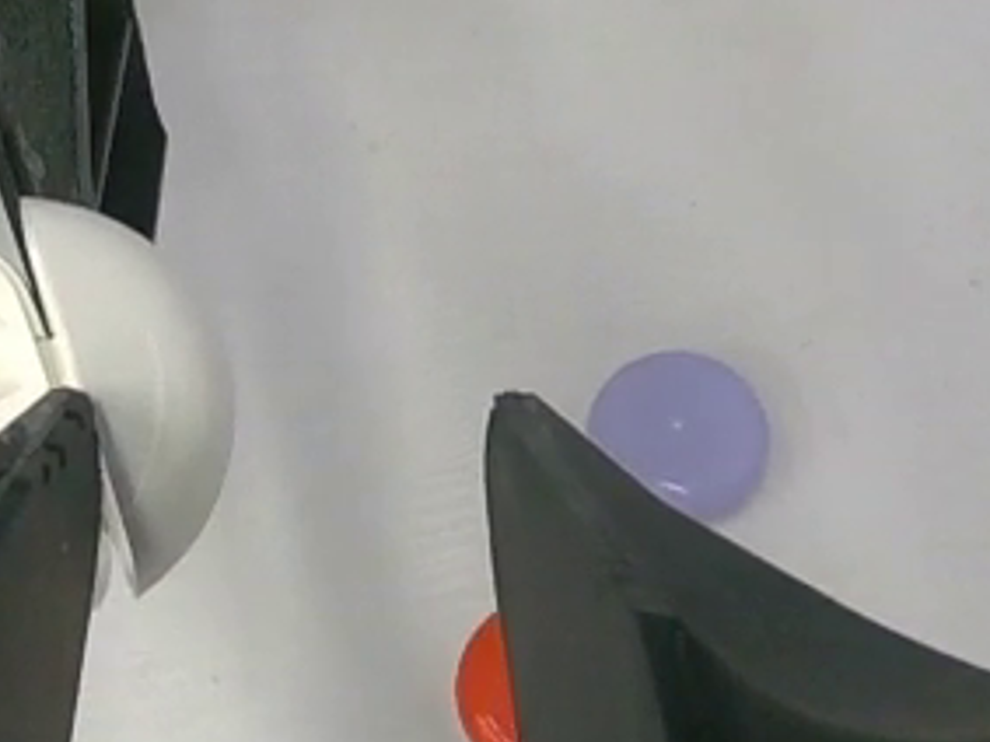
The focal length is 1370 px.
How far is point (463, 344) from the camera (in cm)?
41.8
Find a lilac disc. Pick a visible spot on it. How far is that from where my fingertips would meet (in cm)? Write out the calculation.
Where the fingertips would meet: at (296, 420), depth: about 14.9 cm
Lilac disc: at (680, 421), depth: about 37.3 cm
Forward = object depth - fingertip depth = 37.3 - 14.9 = 22.4 cm
Right of the fingertips: about 10.3 cm
Down from the fingertips: about 2.7 cm
Straight-line distance = sqrt(forward^2 + right^2 + down^2) = sqrt(22.4^2 + 10.3^2 + 2.7^2) = 24.8 cm
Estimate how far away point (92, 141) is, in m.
0.192
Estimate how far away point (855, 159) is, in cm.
41.9
